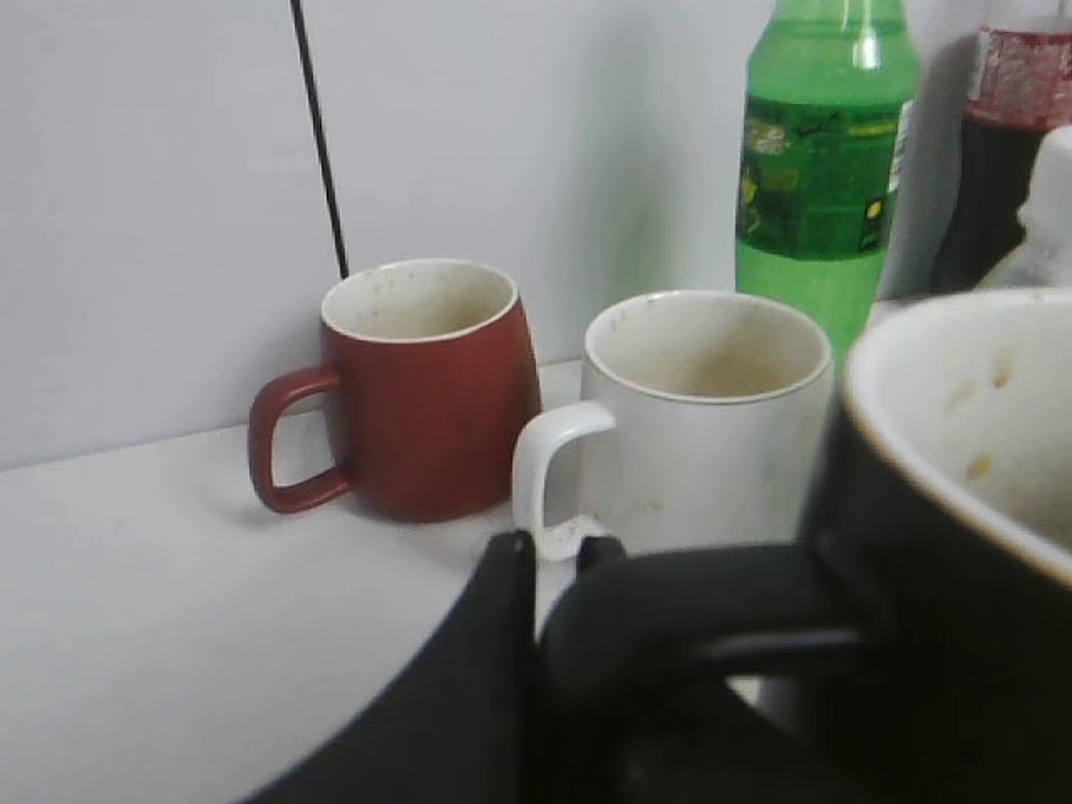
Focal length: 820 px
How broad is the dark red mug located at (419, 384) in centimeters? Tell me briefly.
Just about 10.6 cm.
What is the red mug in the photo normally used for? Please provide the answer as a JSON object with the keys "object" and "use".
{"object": "red mug", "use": "holding and drinking beverages"}
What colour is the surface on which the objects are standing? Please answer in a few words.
It is white.
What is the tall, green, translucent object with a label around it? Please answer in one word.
Bottle
